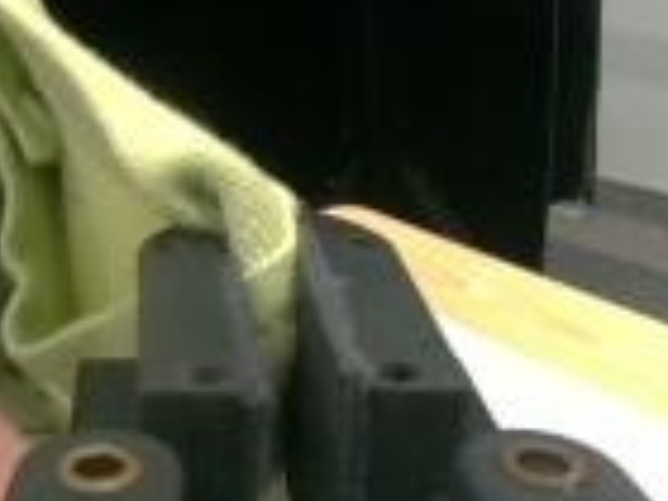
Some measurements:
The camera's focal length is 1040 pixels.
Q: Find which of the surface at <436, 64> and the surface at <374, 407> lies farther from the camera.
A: The surface at <436, 64>.
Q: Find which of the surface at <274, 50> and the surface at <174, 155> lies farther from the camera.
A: The surface at <274, 50>.
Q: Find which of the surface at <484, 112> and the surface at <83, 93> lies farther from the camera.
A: The surface at <484, 112>.
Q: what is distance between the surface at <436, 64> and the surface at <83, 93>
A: ~1.49 m.
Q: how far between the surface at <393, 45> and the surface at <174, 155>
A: ~1.52 m.
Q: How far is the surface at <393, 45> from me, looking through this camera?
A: ~1.59 m.
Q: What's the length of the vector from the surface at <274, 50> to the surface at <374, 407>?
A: ~1.54 m.
